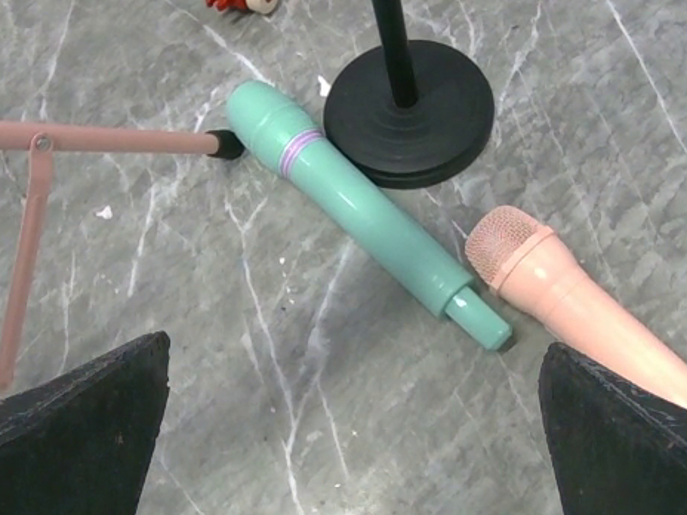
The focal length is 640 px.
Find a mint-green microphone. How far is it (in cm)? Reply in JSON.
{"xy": [282, 138], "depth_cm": 40.0}
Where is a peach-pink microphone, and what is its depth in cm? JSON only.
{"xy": [521, 258], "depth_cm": 33.9}
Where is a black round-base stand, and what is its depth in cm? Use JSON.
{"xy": [418, 142], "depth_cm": 41.2}
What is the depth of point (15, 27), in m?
0.53
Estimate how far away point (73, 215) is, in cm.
44.5
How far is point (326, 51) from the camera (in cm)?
47.5
